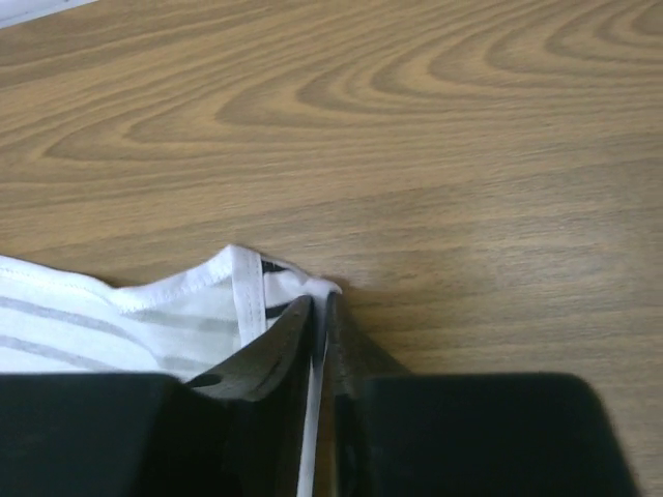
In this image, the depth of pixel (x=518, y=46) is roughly 14cm.
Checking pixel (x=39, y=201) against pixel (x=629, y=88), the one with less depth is pixel (x=629, y=88).
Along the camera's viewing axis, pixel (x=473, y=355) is 14cm out.
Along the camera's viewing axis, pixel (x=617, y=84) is 13cm out.
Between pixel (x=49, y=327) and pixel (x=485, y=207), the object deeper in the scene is pixel (x=49, y=327).
